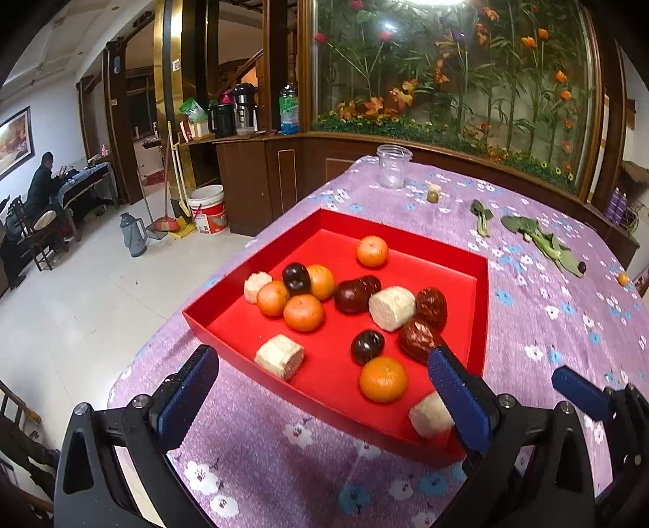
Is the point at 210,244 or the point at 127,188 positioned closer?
the point at 210,244

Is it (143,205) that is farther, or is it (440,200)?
(143,205)

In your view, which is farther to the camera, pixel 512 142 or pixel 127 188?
pixel 127 188

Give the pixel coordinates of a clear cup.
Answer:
(393,165)

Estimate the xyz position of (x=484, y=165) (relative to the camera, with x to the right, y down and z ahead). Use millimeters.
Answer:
(863, -578, 1045)

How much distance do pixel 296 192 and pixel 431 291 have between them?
1.519 metres

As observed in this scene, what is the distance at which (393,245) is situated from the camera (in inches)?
12.39

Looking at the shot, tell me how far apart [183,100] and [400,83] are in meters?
1.557

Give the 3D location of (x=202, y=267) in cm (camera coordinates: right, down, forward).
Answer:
(-80.9, -4.2, 152.6)

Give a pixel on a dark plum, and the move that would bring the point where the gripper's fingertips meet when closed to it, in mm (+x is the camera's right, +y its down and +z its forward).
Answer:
(367, 345), offset (33, 20, 51)

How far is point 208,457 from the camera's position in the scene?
0.394 feet

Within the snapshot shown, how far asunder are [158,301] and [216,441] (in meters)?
1.486

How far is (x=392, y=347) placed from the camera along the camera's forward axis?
20.4 centimetres

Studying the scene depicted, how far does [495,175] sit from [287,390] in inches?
56.91

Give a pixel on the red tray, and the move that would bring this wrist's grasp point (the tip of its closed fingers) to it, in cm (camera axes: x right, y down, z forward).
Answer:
(479,308), offset (15.9, 0.1, 8.8)

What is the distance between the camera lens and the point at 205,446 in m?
0.126

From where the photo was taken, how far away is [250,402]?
16.3 cm

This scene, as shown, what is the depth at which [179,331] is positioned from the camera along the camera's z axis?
203 millimetres

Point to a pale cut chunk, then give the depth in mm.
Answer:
[280,356], 162 mm

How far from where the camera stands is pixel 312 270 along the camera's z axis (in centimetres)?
23.9

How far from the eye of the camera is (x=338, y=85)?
116.9 centimetres
